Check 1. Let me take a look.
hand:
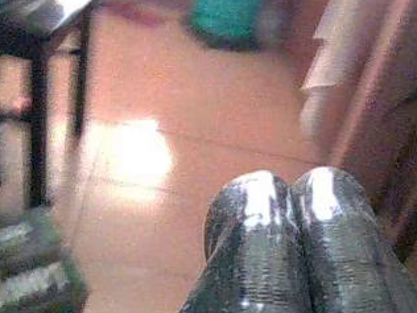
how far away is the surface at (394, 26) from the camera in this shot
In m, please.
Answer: 1.232
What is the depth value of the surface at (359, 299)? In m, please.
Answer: 0.061
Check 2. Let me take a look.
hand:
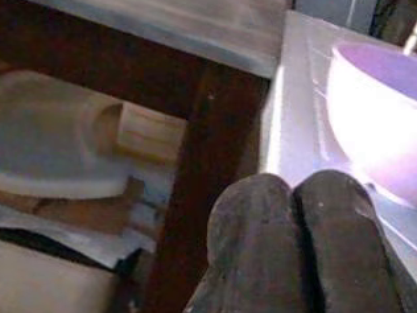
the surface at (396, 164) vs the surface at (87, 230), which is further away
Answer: surface at (87, 230)
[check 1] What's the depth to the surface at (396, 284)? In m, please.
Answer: 0.063
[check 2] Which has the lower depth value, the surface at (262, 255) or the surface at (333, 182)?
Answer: surface at (262, 255)
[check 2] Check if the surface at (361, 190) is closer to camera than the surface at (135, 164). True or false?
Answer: True.
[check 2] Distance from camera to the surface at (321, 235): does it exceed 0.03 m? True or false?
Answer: True.
